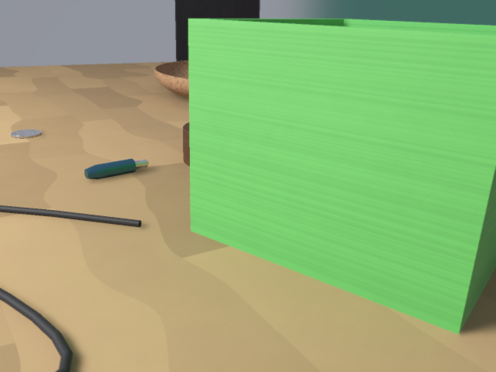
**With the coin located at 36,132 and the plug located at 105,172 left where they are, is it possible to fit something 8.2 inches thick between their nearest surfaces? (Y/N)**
N

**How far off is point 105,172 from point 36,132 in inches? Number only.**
5.6

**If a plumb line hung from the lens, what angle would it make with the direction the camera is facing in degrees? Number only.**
70

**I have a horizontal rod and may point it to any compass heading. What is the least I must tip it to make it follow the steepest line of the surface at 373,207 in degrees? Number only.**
90

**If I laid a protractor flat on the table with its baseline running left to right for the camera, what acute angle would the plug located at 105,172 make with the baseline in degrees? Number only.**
39

